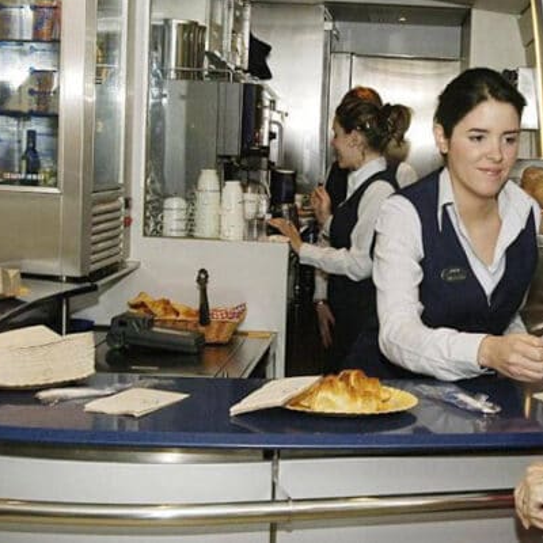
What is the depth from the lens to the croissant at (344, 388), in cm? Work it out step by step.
Edge pixels: (292, 399), (390, 398)
Real span across the view ≈ 21.2 cm
Span in the image = √((390 − 292)² + (399 − 398)²) = 98 px
Focal length ≈ 1150 px
Depth = focal length × real span / span in the image = 1150 × 21.2 / 98 = 248.8 cm
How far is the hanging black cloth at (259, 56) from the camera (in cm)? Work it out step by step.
Edge pixels: (260, 39), (259, 80)
Real span across the view ≈ 30.6 cm
Span in the image = √((260 − 259)² + (80 − 39)²) = 41 px
Depth = focal length × real span / span in the image = 1150 × 30.6 / 41 = 858.3 cm
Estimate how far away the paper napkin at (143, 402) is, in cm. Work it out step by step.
Edge pixels: (87, 402), (179, 402)
Real span across the view ≈ 20.1 cm
Span in the image = 179 − 87 = 92 px
Depth = focal length × real span / span in the image = 1150 × 20.1 / 92 = 251.2 cm
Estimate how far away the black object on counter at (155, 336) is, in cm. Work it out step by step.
Edge pixels: (107, 330), (203, 336)
Real span across the view ≈ 34.9 cm
Span in the image = √((203 − 107)² + (336 − 330)²) = 96 px
Depth = focal length × real span / span in the image = 1150 × 34.9 / 96 = 418.1 cm
